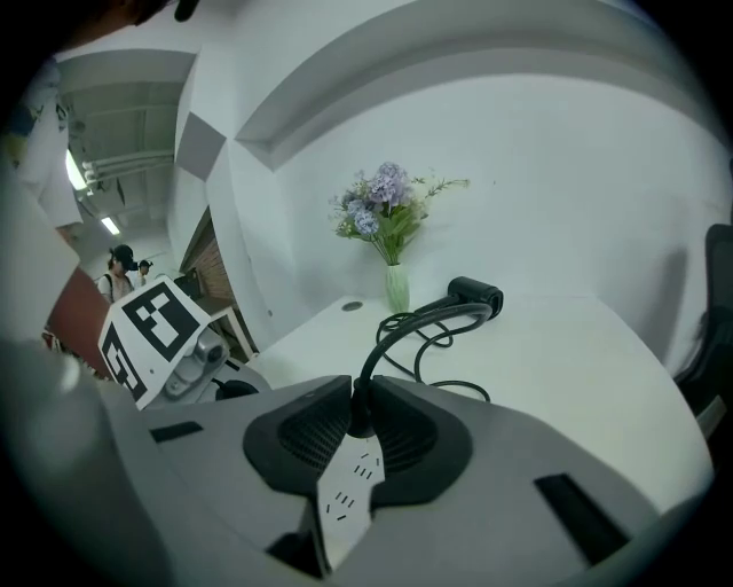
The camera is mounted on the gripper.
Query: I want to know how far point x=297, y=263 is from point x=392, y=250.
[a] 8 inches
[b] 20 inches
[c] 32 inches
[d] 13 inches
Result: [b]
Query: What's the camera depth reading for point x=323, y=275?
[a] 13 inches
[b] 27 inches
[c] 58 inches
Result: [b]
Query: Report the depth value at point x=491, y=343.
[a] 5 inches
[b] 20 inches
[c] 10 inches
[d] 40 inches
Result: [c]
